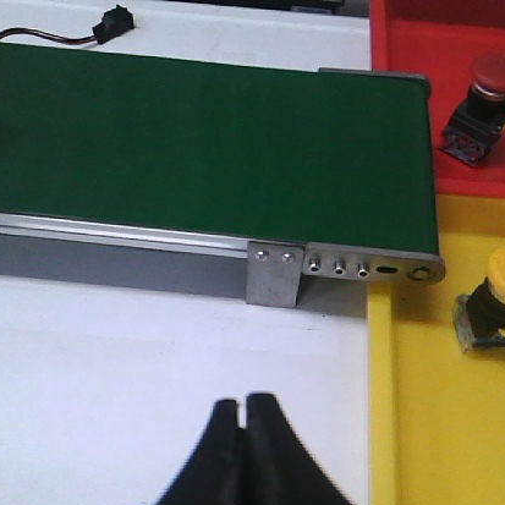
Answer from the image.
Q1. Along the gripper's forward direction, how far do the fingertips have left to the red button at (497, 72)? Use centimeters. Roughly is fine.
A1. 34

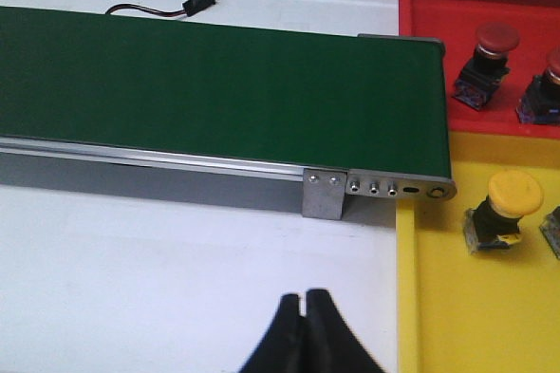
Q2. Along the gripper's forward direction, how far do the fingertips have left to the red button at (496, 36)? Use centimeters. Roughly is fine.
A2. 34

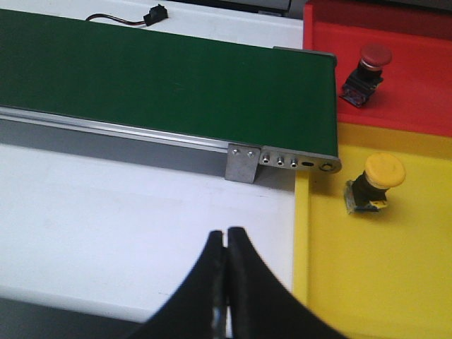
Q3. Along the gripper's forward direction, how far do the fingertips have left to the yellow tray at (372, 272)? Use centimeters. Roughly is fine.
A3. 19

